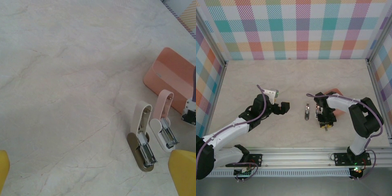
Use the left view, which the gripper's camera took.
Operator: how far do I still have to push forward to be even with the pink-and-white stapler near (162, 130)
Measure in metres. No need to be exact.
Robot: 0.17 m more.
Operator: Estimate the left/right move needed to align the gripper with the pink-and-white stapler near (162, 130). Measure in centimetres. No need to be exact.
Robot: Just about 14 cm right.
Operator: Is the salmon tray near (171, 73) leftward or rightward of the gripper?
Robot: The answer is right.
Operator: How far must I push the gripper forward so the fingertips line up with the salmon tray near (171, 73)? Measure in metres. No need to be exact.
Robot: 0.34 m.
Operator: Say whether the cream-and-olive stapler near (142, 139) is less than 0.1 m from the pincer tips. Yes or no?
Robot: No.
